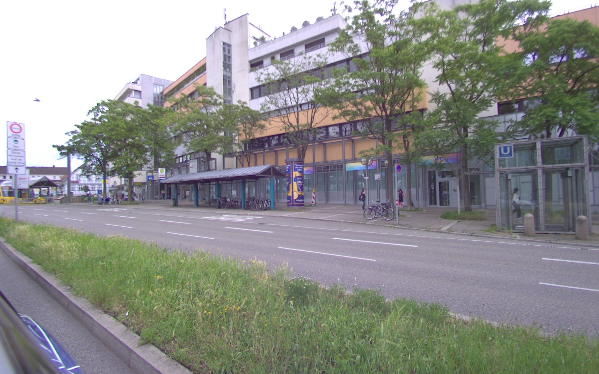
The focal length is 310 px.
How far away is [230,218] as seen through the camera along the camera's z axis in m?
21.5

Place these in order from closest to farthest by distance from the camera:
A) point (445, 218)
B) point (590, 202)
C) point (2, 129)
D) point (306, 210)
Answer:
point (590, 202), point (2, 129), point (445, 218), point (306, 210)

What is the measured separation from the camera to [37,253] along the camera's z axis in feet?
22.1

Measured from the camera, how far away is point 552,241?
10328mm

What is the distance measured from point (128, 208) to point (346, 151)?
79.7 ft

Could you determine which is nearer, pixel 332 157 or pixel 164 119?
pixel 332 157

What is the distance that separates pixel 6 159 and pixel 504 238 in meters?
18.7

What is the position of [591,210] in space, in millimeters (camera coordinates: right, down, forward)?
(10904, 883, 11425)

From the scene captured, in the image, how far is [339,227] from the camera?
15797 mm

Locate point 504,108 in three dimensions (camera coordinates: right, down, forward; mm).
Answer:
(20112, -7192, 29846)

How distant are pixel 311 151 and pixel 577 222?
25.1 metres

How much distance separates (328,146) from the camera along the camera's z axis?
110 feet

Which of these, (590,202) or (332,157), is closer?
(590,202)

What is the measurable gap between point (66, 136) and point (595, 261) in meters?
47.4

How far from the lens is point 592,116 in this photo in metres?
12.2

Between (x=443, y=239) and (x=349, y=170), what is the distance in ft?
60.3

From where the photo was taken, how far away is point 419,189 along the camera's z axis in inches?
1013

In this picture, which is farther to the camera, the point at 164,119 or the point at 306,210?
the point at 164,119

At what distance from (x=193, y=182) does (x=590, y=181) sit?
31.6 meters

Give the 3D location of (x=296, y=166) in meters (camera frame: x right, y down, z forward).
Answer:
(0.13, -1.52, 25.22)

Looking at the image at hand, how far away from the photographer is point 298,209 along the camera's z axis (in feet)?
82.0

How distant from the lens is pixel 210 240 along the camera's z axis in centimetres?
1063

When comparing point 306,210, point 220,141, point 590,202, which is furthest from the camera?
point 220,141
